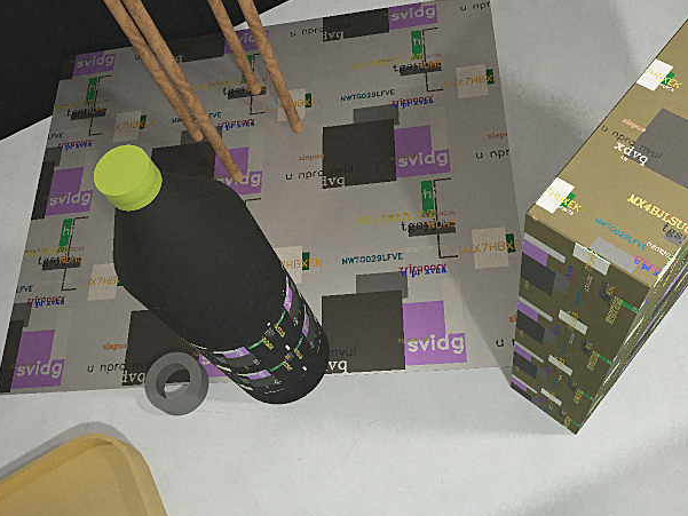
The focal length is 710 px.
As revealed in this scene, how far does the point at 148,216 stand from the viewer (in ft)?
1.222

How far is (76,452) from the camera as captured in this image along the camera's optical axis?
0.620m

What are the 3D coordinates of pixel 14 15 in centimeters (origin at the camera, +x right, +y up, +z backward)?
(-45.2, 33.3, -96.6)

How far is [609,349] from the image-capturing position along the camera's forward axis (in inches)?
14.94

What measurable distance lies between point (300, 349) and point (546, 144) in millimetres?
313

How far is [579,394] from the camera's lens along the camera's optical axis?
47.4 centimetres

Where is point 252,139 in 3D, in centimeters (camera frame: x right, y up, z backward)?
(-9.6, 12.4, -74.3)

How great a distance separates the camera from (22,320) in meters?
0.700

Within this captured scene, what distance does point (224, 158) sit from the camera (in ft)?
2.244

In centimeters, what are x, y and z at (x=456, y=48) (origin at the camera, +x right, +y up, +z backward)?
(11.6, 21.7, -74.4)

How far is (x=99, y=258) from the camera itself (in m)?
0.715

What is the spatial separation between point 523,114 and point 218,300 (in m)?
0.406

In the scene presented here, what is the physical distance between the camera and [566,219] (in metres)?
0.317

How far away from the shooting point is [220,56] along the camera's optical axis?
801 millimetres
